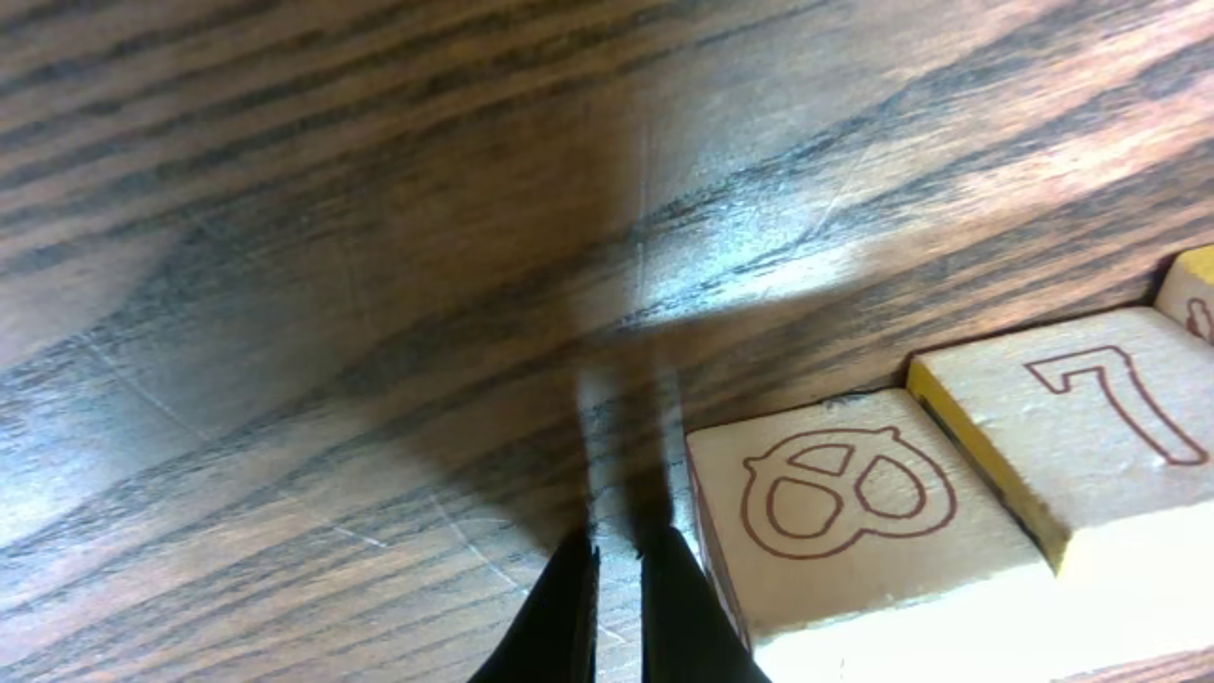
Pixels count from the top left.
If the items were listed from top to bottom as they appear in the image, would the red-line drawing at (x=869, y=446) come before the pretzel block at (x=882, y=579)? -> yes
Facing the lens head-on, would the pretzel block at (x=882, y=579) be off to your right or left? -> left
In the picture, is moving to the red-line drawing at (x=869, y=446) from the centre a move away from or towards the left edge? -> away from
